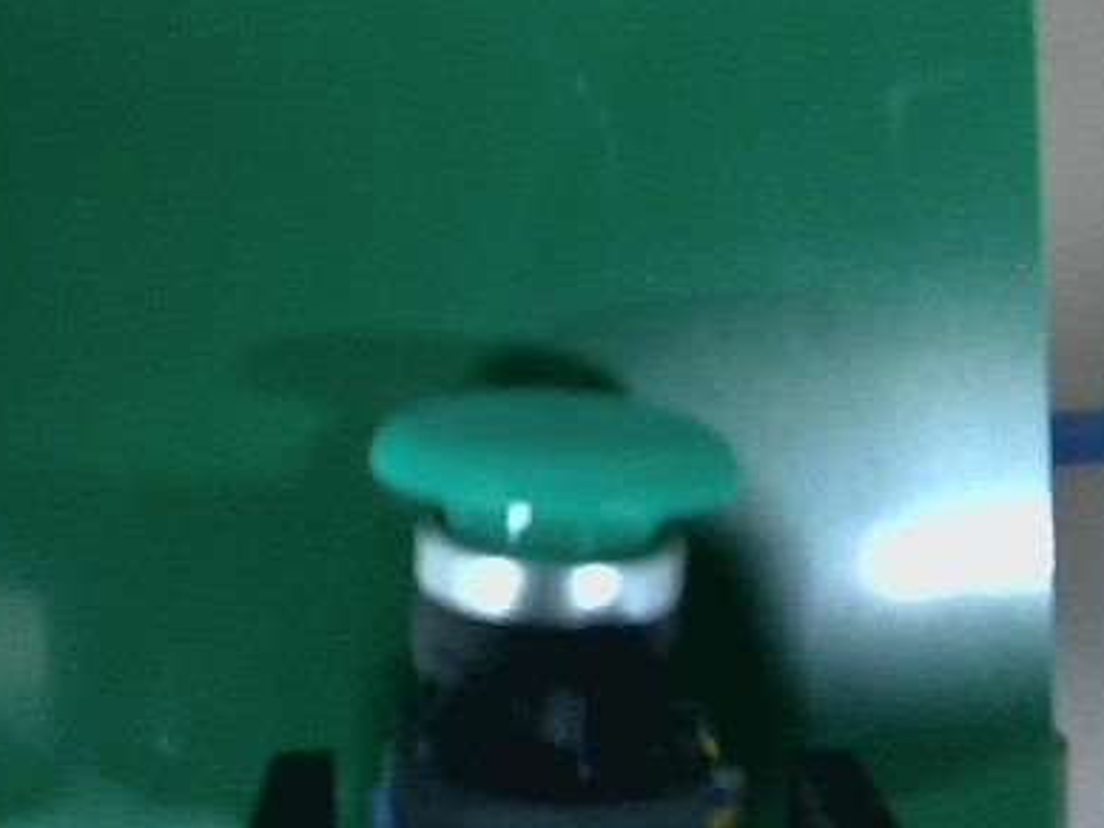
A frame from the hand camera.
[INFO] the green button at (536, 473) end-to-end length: 4.0 centimeters.
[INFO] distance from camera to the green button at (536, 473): 14.0 centimeters.
